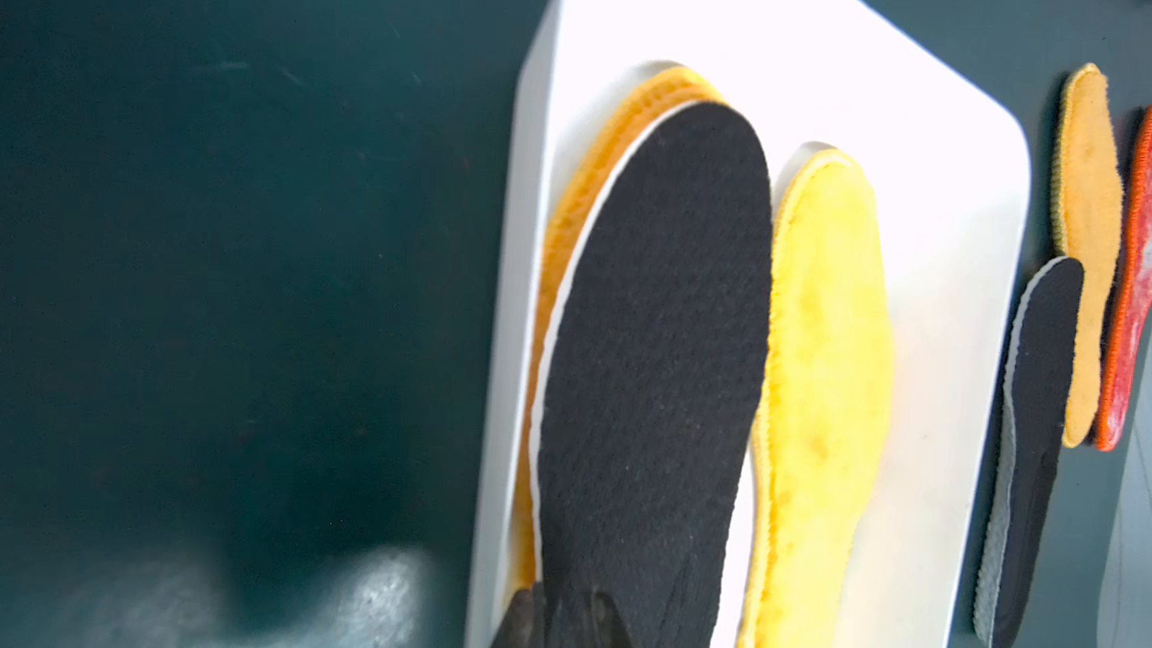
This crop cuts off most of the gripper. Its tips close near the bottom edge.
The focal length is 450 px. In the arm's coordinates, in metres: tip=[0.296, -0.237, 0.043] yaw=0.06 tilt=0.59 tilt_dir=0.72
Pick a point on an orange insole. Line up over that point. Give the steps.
Orange insole: pixel (571, 212)
Spot straight below the gripper: (566, 619)
Offset right in the picture ≈ 0.012 m
Offset up in the picture ≈ 0.082 m
Picture right, in the arm's axes = (cos(yaw), sin(yaw)) = (cos(0.06), sin(0.06)) = (0.998, 0.060)
Picture up, in the arm's axes = (-sin(yaw), cos(yaw)) = (-0.060, 0.998)
Move = offset right × picture right + offset up × picture up = 0.012 × (0.998, 0.060) + 0.082 × (-0.060, 0.998) = (0.007, 0.083) m
New position = tip + move = (0.296, -0.237) + (0.007, 0.083) = (0.303, -0.154) m
Length of the move = √(0.007² + 0.083²) = 0.083 m
Lined up before the move (within 0.02 m)? 0.083 ≥ 0.02, so no
